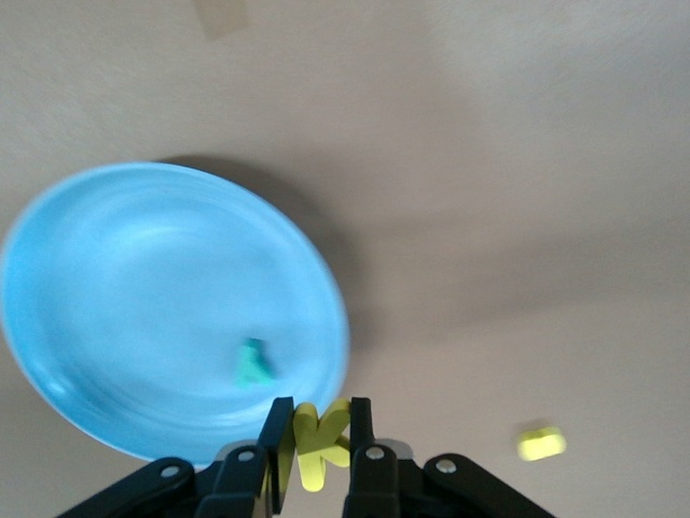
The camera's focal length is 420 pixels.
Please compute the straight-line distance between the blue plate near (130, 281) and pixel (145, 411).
Around 97 mm
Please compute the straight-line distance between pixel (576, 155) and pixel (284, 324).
Around 189 mm
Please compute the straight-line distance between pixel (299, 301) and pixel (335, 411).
Around 107 mm
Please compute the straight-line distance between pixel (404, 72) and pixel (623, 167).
Around 127 mm
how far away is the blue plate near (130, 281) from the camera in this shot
Around 250 mm
